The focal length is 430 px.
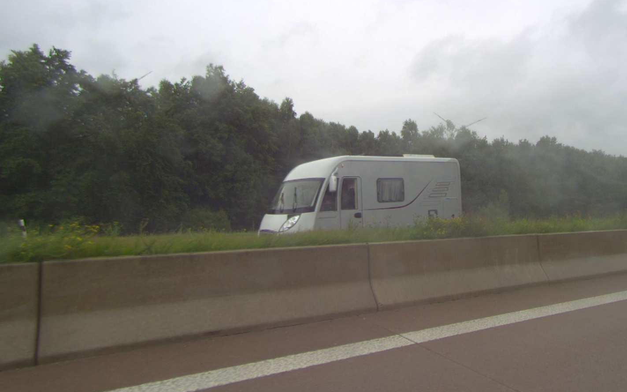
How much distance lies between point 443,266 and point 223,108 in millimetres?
47381

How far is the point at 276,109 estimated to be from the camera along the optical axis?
72.6 metres

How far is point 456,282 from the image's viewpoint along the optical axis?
20.1ft

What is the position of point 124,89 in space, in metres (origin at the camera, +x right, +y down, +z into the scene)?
(-18.31, -9.95, 43.31)

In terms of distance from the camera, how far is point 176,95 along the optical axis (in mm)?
52540

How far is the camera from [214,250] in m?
4.84

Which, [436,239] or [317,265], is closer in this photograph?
[317,265]

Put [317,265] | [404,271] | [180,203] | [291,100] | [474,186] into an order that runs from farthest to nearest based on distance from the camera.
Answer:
[291,100]
[180,203]
[474,186]
[404,271]
[317,265]

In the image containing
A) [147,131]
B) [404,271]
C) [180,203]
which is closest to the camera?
[404,271]

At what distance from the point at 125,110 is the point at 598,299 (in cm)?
4203

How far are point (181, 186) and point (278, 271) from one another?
45.3 meters

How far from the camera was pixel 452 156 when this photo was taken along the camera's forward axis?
12820mm

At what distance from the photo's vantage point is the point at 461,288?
611cm

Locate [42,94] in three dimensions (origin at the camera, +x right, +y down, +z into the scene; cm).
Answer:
(-2318, -836, 3864)

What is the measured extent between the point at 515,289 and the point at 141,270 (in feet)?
17.2

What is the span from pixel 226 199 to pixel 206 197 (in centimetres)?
235

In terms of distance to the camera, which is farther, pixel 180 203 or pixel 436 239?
pixel 180 203

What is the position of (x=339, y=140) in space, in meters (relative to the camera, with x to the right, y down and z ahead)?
(4.85, -9.76, 79.32)

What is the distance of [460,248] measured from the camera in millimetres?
6367

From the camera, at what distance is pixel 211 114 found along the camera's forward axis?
50438 mm

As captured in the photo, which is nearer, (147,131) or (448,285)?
(448,285)

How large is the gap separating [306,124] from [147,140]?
35.5 m

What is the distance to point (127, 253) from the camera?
4499 millimetres
